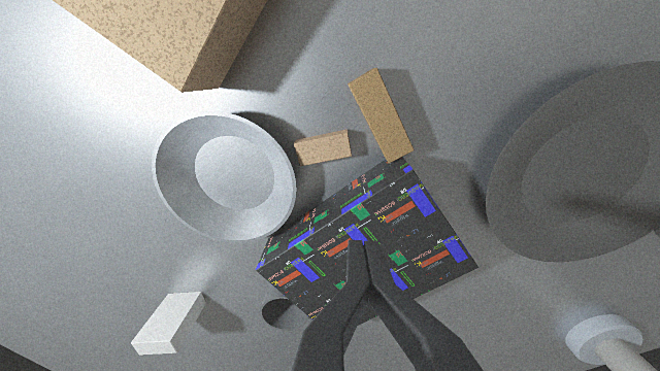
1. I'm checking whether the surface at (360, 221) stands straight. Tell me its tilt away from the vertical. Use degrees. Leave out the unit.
90
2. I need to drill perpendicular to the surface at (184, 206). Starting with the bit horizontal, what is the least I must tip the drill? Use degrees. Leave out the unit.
42
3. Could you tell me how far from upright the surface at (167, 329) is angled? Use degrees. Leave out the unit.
0
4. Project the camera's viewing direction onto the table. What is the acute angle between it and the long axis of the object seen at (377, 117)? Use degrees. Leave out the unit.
33
